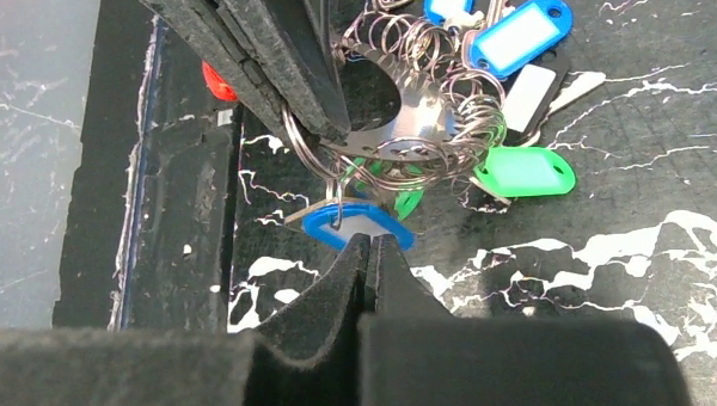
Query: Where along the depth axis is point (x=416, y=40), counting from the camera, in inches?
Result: 9.1 inches
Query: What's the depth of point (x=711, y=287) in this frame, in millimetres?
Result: 171 millimetres
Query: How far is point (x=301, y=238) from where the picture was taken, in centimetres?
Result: 25.2 centimetres
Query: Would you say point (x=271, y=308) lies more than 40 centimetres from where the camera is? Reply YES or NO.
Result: NO
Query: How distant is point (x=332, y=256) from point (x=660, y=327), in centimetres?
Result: 13.7 centimetres
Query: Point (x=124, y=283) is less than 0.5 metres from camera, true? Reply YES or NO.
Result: YES
